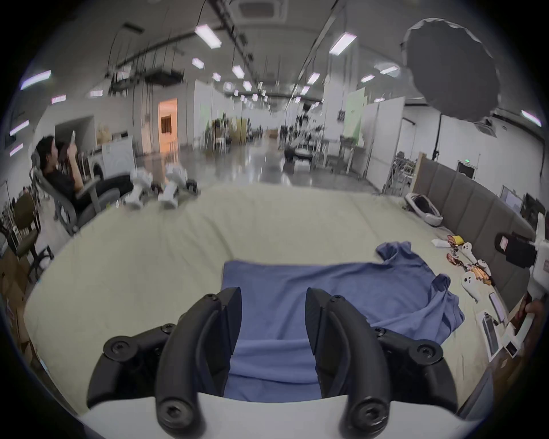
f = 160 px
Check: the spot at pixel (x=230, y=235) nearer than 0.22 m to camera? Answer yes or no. no
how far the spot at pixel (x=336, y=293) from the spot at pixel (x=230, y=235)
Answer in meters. 0.344 m
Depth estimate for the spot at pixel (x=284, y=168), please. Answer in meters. 3.441 m
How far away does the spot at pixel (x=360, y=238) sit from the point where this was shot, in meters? 0.530 m
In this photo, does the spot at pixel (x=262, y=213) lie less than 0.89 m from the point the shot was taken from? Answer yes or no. yes
